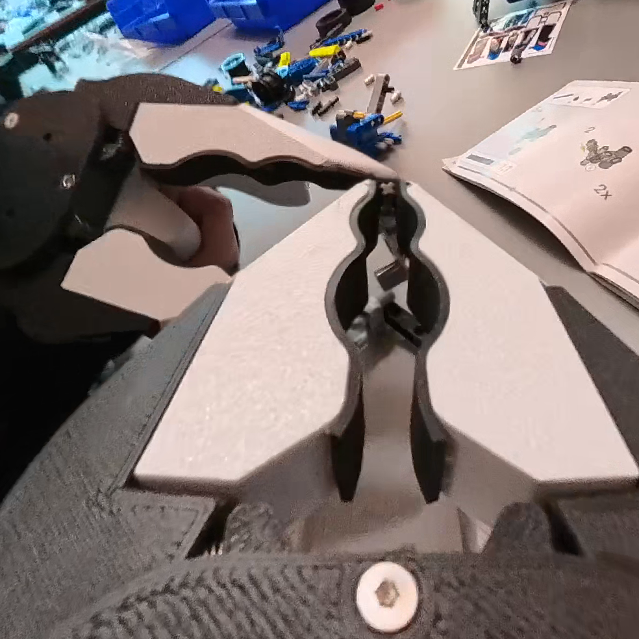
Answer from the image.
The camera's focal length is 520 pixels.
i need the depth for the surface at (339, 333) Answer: 8.7 cm
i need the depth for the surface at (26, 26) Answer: 300.4 cm
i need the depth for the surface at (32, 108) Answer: 20.6 cm
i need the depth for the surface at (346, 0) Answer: 57.2 cm
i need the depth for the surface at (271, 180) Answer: 18.4 cm
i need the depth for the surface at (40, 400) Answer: 32.2 cm
